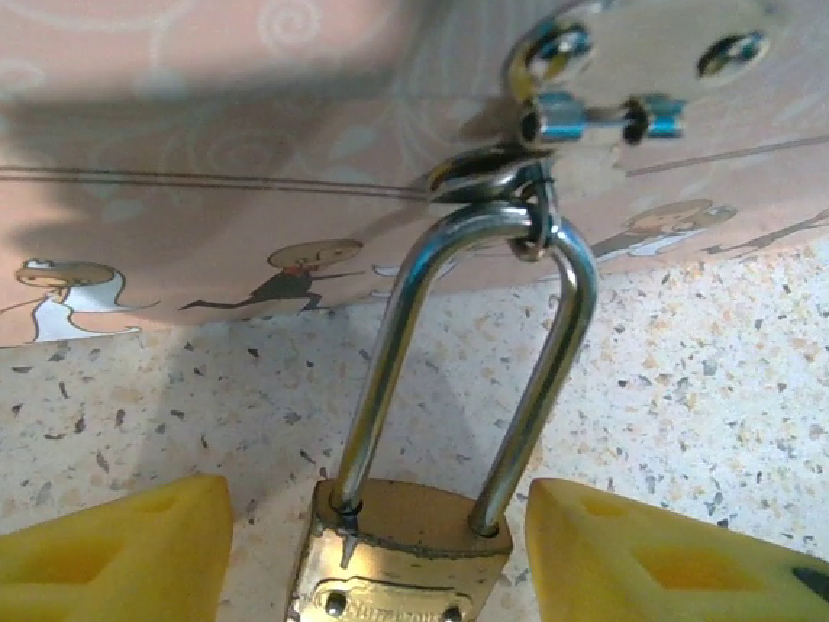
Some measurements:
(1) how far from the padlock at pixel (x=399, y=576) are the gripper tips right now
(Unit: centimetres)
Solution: roughly 1.5 cm
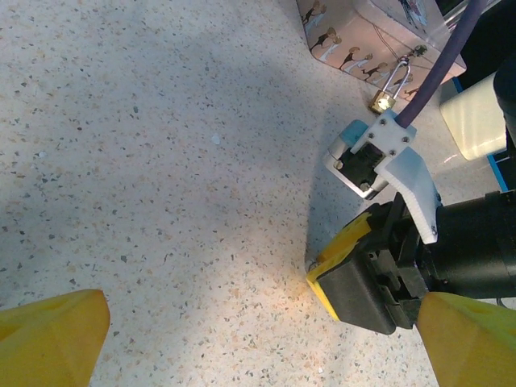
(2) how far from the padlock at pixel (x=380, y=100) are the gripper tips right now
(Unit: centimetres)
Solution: roughly 39.0 cm
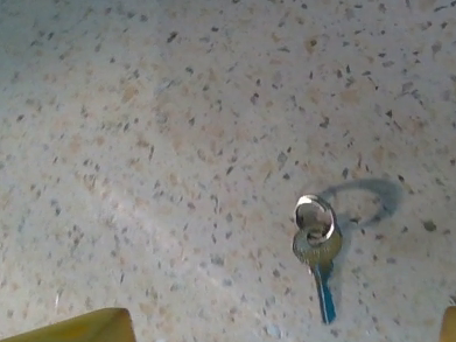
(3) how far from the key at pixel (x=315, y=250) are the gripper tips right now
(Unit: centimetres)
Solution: roughly 5.5 cm
